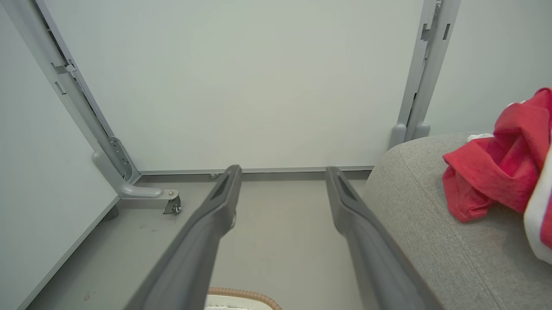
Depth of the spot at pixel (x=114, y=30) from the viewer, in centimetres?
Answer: 54.7
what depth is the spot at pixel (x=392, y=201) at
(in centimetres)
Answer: 33.5
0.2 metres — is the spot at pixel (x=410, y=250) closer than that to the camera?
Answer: Nope
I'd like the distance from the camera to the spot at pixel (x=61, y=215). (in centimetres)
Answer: 54.1
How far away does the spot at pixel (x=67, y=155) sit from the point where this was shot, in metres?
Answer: 0.558
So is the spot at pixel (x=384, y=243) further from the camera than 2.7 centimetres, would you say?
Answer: Yep
